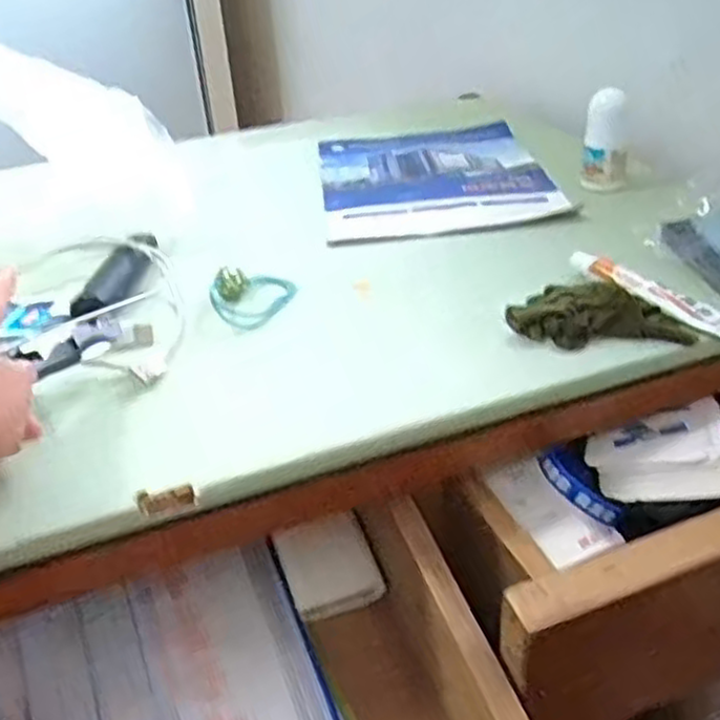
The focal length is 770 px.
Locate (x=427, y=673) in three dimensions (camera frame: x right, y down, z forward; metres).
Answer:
(0.042, 0.194, 0.478)

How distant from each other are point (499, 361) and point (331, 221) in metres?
0.244

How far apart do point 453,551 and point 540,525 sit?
72 mm

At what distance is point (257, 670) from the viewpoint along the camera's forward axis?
0.465m

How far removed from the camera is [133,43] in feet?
5.633

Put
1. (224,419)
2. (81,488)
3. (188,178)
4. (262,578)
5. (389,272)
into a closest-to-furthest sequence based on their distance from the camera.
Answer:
(81,488) → (224,419) → (262,578) → (389,272) → (188,178)

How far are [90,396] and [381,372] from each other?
6.84 inches

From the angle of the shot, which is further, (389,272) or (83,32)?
(83,32)

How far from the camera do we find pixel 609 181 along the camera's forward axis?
671 millimetres

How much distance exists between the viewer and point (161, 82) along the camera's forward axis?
5.826ft

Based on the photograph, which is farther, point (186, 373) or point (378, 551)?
point (378, 551)

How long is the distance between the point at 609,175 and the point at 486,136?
0.608 feet

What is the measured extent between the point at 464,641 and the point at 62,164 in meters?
0.506

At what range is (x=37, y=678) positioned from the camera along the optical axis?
457mm

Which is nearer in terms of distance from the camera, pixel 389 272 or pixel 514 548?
pixel 514 548

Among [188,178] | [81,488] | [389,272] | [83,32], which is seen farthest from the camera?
[83,32]

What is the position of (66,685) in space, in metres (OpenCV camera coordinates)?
(-0.173, 0.193, 0.456)

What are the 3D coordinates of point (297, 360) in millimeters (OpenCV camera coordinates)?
(-40, 0, 491)

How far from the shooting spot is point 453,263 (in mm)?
554

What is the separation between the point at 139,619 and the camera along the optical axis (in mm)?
485

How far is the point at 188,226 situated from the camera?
0.660m

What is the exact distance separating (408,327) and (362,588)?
0.174m

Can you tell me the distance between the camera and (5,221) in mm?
688
